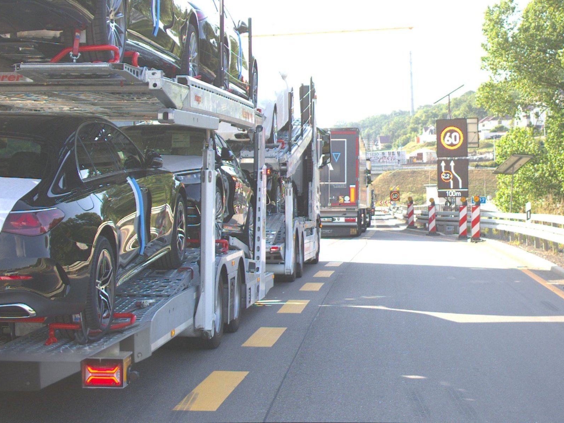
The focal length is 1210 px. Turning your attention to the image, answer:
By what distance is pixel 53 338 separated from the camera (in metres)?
7.54

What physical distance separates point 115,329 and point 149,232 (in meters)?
2.16

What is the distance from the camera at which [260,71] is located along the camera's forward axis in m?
16.2

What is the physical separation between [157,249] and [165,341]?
7.10ft

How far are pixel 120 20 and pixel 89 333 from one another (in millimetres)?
2085

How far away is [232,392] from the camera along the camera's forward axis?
9058 millimetres

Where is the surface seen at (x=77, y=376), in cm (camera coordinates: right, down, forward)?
(-118, 94, 697)

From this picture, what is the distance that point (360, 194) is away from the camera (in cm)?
4378

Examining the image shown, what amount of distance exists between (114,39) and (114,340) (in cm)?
196

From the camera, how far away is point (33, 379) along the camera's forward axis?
6966mm

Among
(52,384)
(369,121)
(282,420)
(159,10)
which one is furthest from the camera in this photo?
(369,121)

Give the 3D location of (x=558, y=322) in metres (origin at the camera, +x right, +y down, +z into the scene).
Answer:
(3.15, 1.26, 13.76)

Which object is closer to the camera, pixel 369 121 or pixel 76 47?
pixel 76 47

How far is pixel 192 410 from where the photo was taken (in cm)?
838

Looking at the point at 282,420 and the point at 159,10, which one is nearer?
the point at 282,420

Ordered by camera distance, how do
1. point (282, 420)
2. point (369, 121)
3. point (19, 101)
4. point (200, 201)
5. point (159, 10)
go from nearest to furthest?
1. point (282, 420)
2. point (159, 10)
3. point (200, 201)
4. point (19, 101)
5. point (369, 121)

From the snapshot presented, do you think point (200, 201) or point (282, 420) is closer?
point (282, 420)

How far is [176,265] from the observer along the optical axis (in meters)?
10.6

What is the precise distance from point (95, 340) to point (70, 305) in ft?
1.92

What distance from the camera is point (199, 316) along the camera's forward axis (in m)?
10.4

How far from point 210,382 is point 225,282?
6.55 feet

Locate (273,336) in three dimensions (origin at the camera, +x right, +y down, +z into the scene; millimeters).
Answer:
(-94, 1291, 12582)

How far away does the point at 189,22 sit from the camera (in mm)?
10914
